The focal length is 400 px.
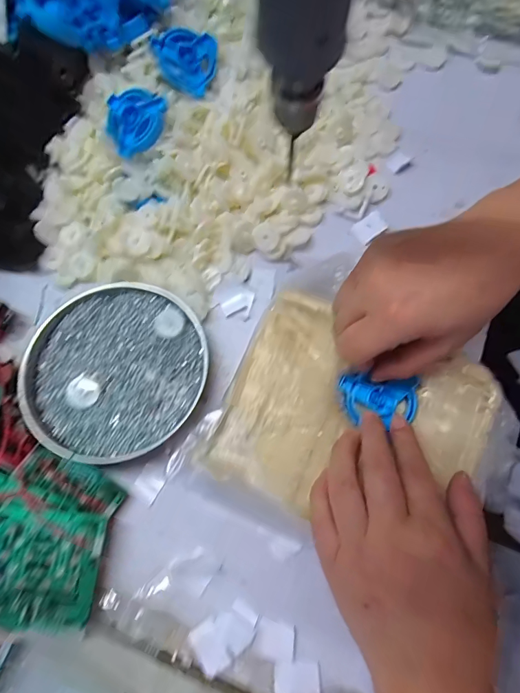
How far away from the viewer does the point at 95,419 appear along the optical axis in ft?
0.986

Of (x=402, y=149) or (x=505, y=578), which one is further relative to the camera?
(x=402, y=149)

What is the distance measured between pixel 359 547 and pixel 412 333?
12.4 cm

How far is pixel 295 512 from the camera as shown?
0.263 m

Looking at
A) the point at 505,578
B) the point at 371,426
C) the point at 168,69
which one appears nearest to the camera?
the point at 371,426

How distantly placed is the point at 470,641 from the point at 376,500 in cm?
7.6

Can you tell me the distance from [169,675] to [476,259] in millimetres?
323

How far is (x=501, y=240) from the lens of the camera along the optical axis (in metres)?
0.220

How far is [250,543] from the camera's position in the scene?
0.288 meters

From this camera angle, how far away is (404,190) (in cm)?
36.1

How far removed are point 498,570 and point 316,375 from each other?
0.200 metres

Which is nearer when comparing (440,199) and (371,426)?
(371,426)

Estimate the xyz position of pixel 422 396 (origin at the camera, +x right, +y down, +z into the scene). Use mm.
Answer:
(117, 36, 287)

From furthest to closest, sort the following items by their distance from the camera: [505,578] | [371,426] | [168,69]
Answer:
[168,69]
[505,578]
[371,426]

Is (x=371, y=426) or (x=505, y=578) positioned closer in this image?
(x=371, y=426)

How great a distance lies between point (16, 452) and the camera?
27.8 cm

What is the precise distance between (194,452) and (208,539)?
6.8cm

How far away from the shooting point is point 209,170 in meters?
0.341

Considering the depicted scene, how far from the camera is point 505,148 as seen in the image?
1.205 feet

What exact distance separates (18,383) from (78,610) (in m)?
0.162

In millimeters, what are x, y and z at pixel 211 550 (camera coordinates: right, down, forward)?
(-35, 148, 288)

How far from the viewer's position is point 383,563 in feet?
0.704

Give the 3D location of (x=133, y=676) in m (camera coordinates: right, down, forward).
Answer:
(-0.083, 0.215, 0.259)
